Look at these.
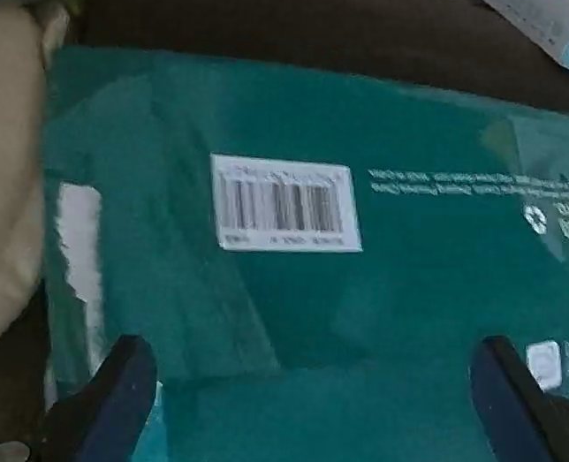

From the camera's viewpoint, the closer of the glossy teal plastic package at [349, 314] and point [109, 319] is point [109, 319].
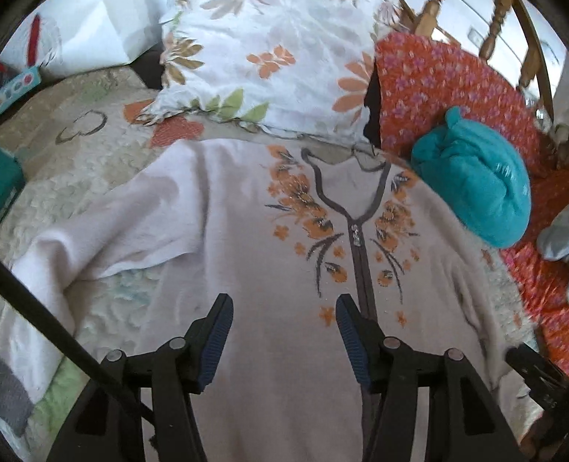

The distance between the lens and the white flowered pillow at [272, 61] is 0.297m.
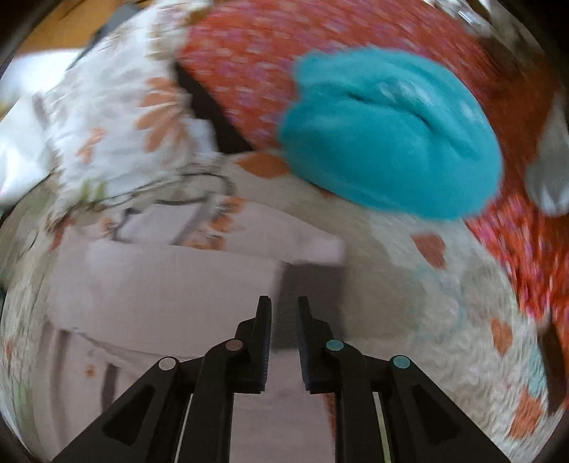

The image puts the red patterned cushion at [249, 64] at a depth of 0.290m.
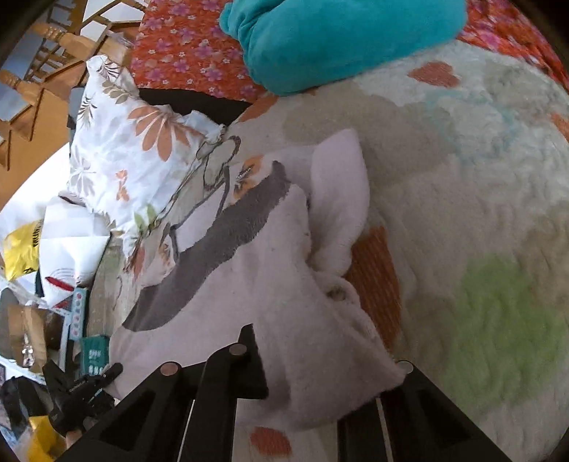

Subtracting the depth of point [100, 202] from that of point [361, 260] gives -0.308m.
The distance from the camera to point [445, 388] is 0.074m.
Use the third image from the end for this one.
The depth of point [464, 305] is 0.199m.
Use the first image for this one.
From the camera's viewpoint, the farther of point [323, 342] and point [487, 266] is point [487, 266].
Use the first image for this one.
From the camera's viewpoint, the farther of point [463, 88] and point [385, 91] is point [463, 88].
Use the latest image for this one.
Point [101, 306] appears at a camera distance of 0.553m.
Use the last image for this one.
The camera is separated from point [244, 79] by 0.383m.
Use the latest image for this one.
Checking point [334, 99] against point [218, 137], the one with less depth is point [334, 99].
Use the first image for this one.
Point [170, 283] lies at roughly 0.166m from the camera.
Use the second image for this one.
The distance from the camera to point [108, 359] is 0.056m.
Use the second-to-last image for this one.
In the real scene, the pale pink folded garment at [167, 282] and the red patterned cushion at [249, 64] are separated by 0.377m, point to point.
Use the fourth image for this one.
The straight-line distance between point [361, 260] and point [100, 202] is 0.638m.
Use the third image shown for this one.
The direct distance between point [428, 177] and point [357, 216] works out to 0.117m.
